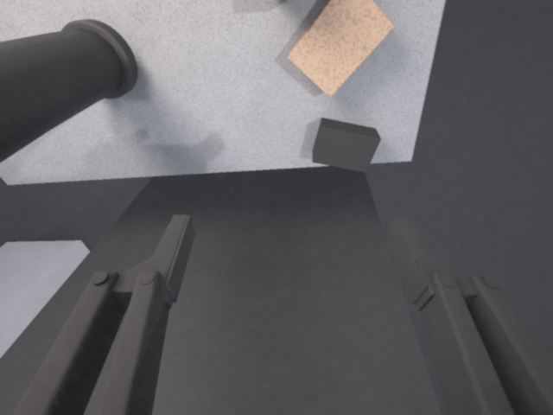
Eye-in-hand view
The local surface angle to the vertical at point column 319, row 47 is 90°.
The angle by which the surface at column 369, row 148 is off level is 0°.
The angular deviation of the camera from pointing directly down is 39°.
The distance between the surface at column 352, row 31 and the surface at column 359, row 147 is 134 mm.
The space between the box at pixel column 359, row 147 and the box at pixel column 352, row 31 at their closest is 36 mm.
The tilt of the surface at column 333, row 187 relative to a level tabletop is 90°.
